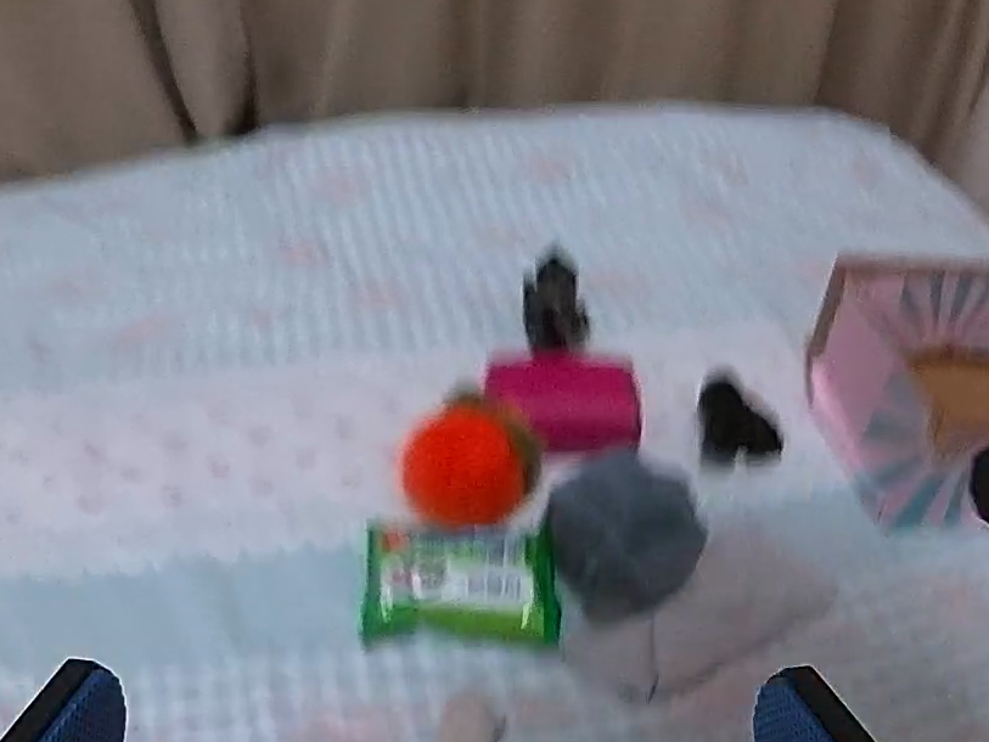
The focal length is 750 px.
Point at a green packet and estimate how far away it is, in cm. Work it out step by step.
Position in the image: (459, 583)
Endpoints: (362, 584), (557, 589)
Apparent size = sqrt((557 - 362)^2 + (589 - 584)^2) = 195 px
Physical size ≈ 11.4 cm
Distance from the camera = focal length * physical size / apparent size = 750 * 11.4 / 195 = 43.8 cm
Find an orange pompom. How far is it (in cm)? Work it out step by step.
Position in the image: (462, 467)
Endpoints: (435, 415), (493, 523)
Apparent size = sqrt((493 - 435)^2 + (523 - 415)^2) = 123 px
Physical size ≈ 7.5 cm
Distance from the camera = focal length * physical size / apparent size = 750 * 7.5 / 123 = 45.7 cm
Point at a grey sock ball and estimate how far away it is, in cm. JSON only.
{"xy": [623, 534], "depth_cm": 40.4}
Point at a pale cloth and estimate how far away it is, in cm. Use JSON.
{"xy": [736, 628], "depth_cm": 44.8}
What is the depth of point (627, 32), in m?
0.80
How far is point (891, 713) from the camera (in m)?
0.40
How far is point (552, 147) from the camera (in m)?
0.79
